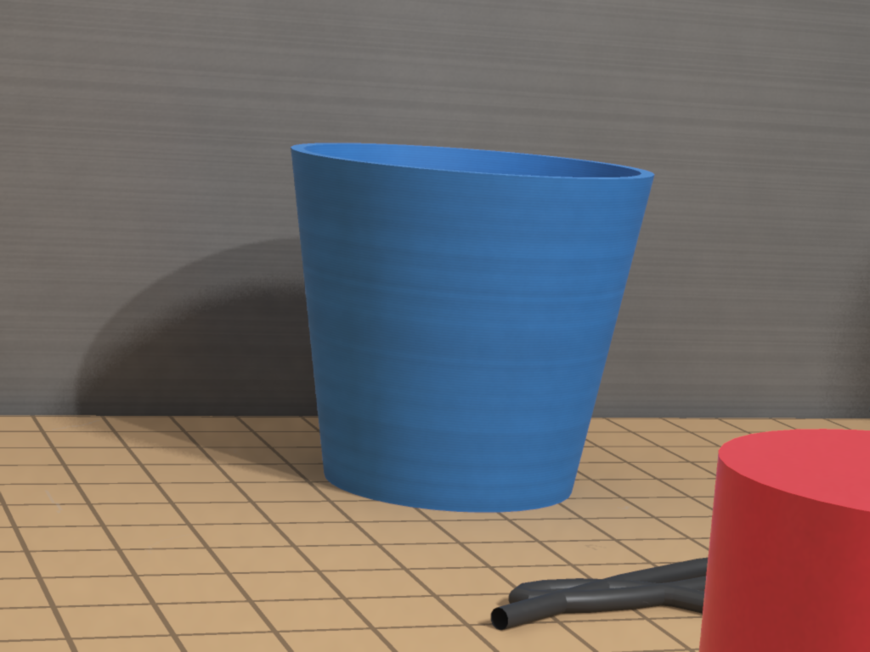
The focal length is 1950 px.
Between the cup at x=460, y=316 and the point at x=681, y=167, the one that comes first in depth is the cup at x=460, y=316.
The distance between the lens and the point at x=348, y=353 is 0.443 metres.
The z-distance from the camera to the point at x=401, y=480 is 0.443 metres.
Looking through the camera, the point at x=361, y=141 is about 0.542 metres away.
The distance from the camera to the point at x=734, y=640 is 0.223 metres.
